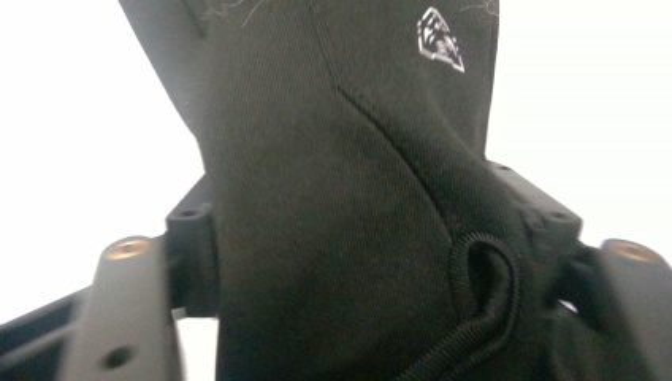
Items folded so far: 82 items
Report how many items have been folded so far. 82 items have been folded so far.
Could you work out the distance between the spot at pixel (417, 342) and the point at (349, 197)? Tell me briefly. roughly 3.2 centimetres
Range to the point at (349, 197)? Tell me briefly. 7.4 centimetres or so.
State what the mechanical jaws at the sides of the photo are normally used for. They are used for gripping and holding objects.
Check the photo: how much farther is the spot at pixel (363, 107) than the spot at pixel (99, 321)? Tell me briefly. Looks like 2.0 centimetres.
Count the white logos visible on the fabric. One white logo.
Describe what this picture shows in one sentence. A piece of dark fabric with a stitched seam, a looped edge and a small white logo hangs between the two dark jaws of a gripper against a bright white background.
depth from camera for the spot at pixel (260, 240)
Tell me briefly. It's about 7.4 centimetres away.
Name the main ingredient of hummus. Chickpeas.
